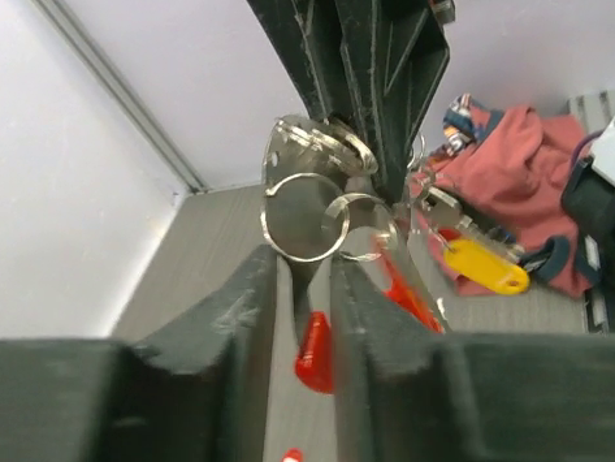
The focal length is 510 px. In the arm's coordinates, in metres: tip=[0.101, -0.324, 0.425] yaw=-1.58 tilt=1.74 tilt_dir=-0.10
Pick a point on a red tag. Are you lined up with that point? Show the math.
Red tag: pixel (312, 367)
Spot straight below the gripper: (301, 257)
Error right in the picture ≈ -0.005 m (as if seen from straight overhead; perspective puts the point's pixel right of the landing spot)
Error up in the picture ≈ -0.026 m
Picture right, in the arm's axes = (cos(yaw), sin(yaw)) = (cos(-1.58), sin(-1.58)) = (-0.009, -1.000)
Picture up, in the arm's axes = (-sin(yaw), cos(yaw)) = (1.000, -0.009)
Move = error right × picture right + error up × picture up = -0.005 × (-0.009, -1.000) + (-0.026) × (1.000, -0.009) = (-0.026, 0.005) m
New position = tip + move = (0.101, -0.324) + (-0.026, 0.005) = (0.075, -0.319) m
Length of the move = √((-0.026)² + 0.005²) = 0.026 m
Lined up (within 0.02 m)? 0.026 ≥ 0.02, so no
